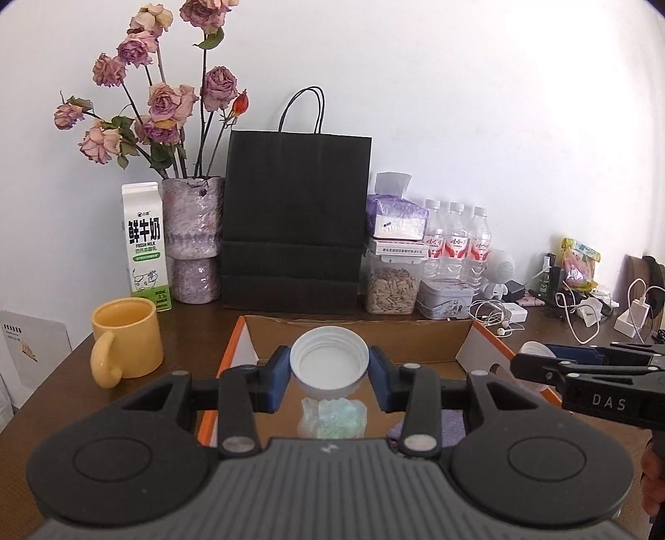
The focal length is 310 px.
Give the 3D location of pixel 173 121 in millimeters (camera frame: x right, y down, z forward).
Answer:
(-233, -232, 377)

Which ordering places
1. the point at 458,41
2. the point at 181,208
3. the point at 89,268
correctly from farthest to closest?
the point at 89,268
the point at 458,41
the point at 181,208

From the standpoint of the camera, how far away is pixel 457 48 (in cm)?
53.8

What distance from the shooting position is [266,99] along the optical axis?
0.551 metres

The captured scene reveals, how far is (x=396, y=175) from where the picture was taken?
536 mm

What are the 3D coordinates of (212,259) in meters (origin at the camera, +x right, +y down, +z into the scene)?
(-0.223, -0.034, 0.557)

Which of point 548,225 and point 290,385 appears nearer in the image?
point 290,385

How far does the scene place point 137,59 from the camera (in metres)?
0.302

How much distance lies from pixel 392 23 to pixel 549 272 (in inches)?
28.99

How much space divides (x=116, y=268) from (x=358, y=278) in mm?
573

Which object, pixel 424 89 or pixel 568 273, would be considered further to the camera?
pixel 568 273

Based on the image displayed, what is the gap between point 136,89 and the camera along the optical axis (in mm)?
499

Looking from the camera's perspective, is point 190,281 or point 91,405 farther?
point 190,281

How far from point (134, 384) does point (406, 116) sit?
2.243 ft

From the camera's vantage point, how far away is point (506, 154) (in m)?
0.627

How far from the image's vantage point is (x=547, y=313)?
63.7 cm

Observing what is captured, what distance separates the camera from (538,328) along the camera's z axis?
0.557m

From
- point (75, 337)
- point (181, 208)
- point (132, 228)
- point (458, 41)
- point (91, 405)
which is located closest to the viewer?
point (91, 405)

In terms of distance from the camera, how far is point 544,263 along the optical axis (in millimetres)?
701

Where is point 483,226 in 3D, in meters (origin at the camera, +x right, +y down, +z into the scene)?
(0.348, -0.116, 0.642)

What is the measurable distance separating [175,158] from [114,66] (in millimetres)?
222

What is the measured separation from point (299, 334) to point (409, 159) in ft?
1.466

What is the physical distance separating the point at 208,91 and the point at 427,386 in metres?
0.478
